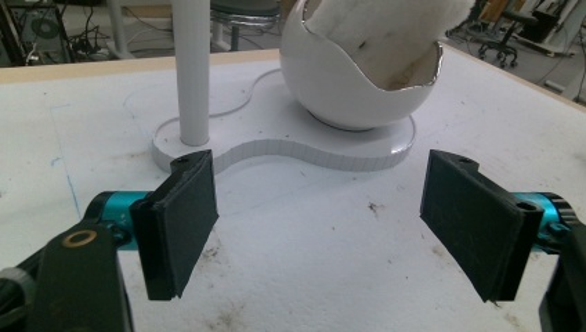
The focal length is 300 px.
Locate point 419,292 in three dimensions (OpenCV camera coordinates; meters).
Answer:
(0.075, 0.075, 0.176)

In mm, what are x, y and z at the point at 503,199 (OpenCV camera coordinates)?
(51, 8, 72)

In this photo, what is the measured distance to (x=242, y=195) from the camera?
20.7 centimetres

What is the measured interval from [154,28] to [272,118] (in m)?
2.256

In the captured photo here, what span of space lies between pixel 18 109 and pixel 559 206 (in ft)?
1.063

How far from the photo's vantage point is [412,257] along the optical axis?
0.194 meters

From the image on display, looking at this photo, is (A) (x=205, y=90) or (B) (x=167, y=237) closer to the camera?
(B) (x=167, y=237)

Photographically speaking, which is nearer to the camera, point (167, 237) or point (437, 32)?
point (167, 237)

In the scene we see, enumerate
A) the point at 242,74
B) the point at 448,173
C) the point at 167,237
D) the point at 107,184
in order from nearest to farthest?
the point at 167,237, the point at 448,173, the point at 107,184, the point at 242,74

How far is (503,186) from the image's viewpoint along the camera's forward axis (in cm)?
27.6

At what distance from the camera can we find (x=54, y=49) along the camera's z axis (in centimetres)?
125.8

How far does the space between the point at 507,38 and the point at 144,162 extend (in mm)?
4131

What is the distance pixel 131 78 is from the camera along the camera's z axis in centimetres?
29.5

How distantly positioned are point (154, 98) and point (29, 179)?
0.121 meters

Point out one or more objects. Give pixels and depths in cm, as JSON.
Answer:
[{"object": "upright white post", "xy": [192, 68], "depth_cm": 18.2}, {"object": "white stand", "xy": [290, 148], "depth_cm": 24.6}, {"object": "white egg-shaped cup", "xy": [355, 83], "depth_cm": 21.2}]

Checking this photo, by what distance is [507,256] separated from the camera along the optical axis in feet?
0.231

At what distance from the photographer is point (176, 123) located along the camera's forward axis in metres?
0.232

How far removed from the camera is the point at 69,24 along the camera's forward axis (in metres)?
1.856
